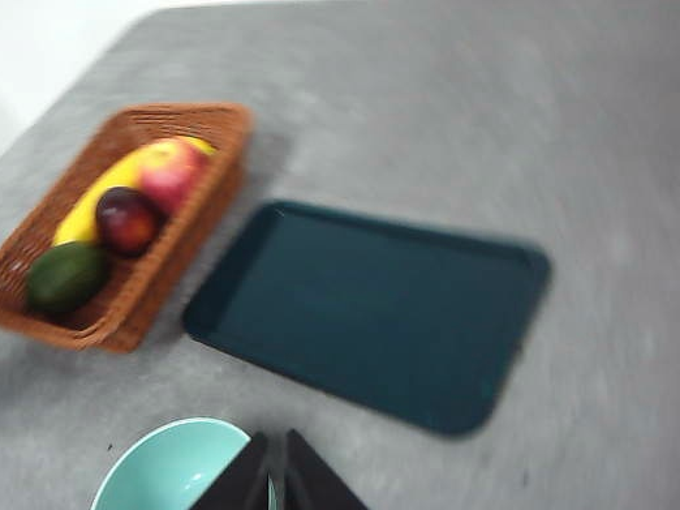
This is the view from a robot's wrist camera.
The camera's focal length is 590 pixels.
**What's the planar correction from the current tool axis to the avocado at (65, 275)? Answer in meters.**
left: 0.186, then down: 0.090

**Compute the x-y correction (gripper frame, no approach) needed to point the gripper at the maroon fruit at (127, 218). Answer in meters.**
left: 0.133, then down: 0.044

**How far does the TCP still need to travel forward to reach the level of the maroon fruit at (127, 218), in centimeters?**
42.5

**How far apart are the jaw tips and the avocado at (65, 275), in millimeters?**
449

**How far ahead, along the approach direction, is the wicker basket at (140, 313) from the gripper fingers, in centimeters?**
36.1

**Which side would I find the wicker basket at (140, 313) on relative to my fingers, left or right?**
left

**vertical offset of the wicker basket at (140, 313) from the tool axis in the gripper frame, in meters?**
down: 0.112

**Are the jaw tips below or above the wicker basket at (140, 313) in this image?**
below

